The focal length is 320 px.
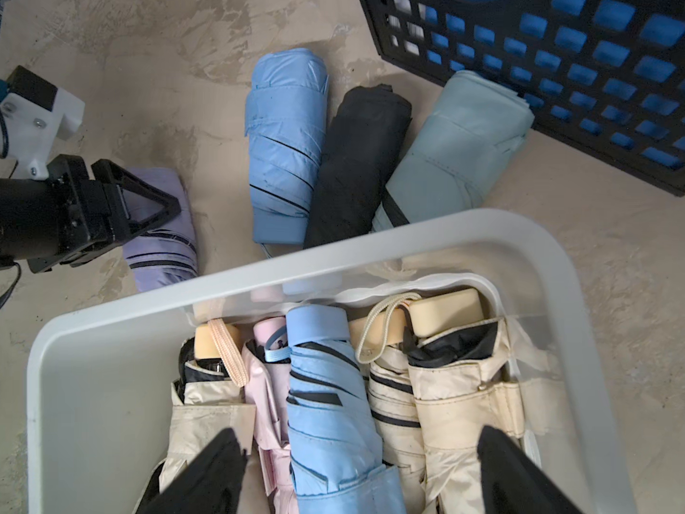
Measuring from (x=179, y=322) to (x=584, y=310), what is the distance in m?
0.226

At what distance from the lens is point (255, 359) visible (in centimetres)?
23.6

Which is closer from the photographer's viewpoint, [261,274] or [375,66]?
[261,274]

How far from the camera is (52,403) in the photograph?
0.200 metres

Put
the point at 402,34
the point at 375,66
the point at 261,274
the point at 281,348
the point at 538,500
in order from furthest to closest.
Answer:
the point at 375,66, the point at 402,34, the point at 281,348, the point at 261,274, the point at 538,500

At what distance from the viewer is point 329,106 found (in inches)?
12.55

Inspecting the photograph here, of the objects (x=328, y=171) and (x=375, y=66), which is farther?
(x=375, y=66)

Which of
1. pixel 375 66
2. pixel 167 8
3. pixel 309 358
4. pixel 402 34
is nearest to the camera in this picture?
pixel 309 358

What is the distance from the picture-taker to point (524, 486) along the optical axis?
68 millimetres

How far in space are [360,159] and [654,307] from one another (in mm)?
232

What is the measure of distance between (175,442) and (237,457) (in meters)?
0.164

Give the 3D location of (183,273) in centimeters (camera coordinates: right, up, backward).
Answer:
(-15.9, -1.6, -33.5)

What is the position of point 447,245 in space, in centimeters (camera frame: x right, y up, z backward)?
(4.2, 0.4, -12.5)

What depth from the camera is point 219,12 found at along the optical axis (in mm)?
386

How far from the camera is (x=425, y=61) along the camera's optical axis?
10.58 inches

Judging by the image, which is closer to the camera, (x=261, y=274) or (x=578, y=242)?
(x=261, y=274)

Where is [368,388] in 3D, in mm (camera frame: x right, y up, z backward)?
(20, -91, -235)

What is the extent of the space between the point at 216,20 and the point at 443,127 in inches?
12.19

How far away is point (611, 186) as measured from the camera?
0.745 ft

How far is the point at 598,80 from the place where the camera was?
0.178 metres

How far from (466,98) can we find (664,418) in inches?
9.61

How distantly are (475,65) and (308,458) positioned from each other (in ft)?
0.893

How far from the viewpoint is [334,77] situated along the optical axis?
0.321m
